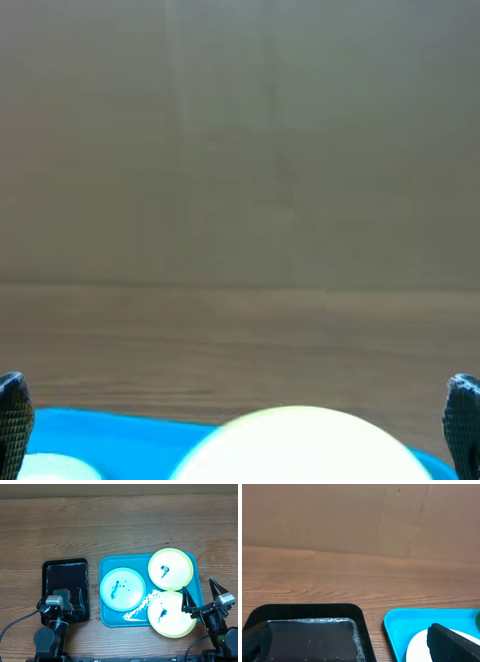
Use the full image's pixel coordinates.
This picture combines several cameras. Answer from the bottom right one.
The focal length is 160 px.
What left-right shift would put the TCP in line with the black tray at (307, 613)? Should be 0.080 m left.
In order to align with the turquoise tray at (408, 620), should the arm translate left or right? Going by the photo, right.
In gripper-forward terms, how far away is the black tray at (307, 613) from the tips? About 0.169 m, forward only.
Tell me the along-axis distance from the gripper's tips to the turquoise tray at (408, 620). Approximately 0.192 m.
